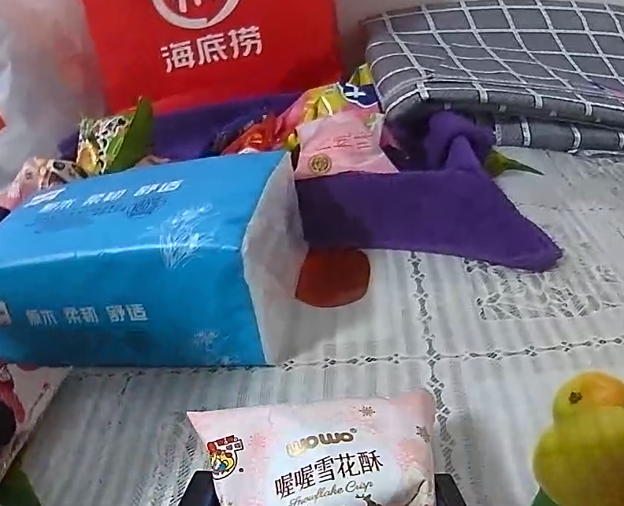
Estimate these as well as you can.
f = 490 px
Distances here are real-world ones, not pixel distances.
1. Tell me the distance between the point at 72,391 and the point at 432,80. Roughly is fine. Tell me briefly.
Around 308 millimeters, point to point.
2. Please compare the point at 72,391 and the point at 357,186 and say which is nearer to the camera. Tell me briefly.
Closer: the point at 72,391
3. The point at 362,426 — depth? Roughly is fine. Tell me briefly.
105 millimeters from the camera.
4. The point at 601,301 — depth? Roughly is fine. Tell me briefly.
I'd estimate 190 millimeters.
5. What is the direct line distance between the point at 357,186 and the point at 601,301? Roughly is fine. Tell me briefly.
Roughly 126 millimeters in a straight line.
